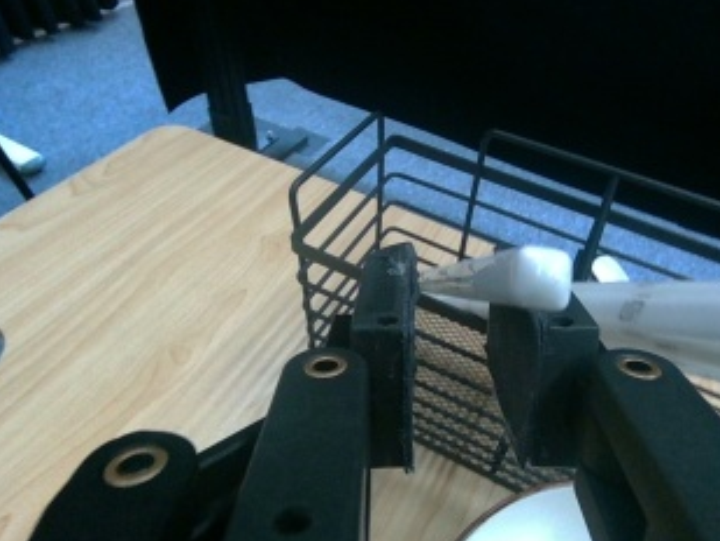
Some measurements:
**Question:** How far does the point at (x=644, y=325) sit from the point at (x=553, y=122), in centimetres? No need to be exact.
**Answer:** roughly 112 cm

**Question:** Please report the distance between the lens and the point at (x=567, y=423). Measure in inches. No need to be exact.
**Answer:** roughly 3 in

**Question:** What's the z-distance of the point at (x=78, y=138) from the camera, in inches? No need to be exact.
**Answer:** roughly 60 in

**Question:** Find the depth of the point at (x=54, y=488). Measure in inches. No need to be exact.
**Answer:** roughly 10 in

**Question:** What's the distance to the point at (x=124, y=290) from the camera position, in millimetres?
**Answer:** roughly 339 mm

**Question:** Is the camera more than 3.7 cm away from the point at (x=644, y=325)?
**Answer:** yes

